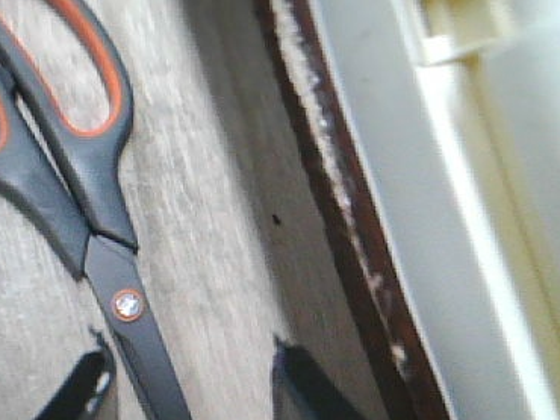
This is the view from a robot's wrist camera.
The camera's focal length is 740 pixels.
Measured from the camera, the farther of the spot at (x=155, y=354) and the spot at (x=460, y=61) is the spot at (x=155, y=354).
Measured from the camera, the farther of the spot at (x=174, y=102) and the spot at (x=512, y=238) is the spot at (x=174, y=102).
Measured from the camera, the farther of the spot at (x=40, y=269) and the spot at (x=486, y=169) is the spot at (x=40, y=269).
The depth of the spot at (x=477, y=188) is 168 mm.
